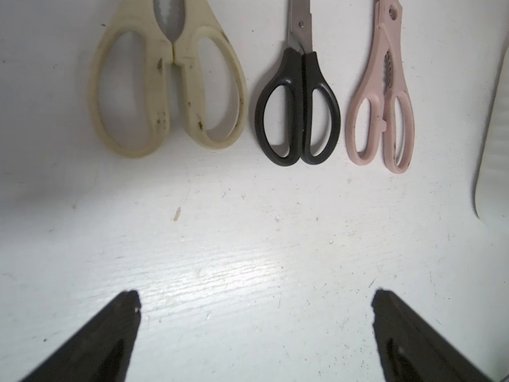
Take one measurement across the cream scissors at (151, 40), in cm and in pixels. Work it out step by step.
True span: about 6.4 cm
Opposite edges: (97, 46), (225, 33)
Span in the image = sqrt((225 - 97)^2 + (46 - 33)^2) = 129 px
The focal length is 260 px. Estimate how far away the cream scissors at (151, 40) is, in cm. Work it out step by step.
Depth = focal length * true span / span in the image = 260 * 6.4 / 129 = 12.9 cm
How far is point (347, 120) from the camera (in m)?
0.205
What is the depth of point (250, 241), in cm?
17.7
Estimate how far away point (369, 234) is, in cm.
22.9
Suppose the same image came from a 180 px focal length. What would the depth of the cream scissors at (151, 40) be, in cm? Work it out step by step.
Depth = focal length * true span / span in the image = 180 * 6.4 / 129 = 8.9 cm
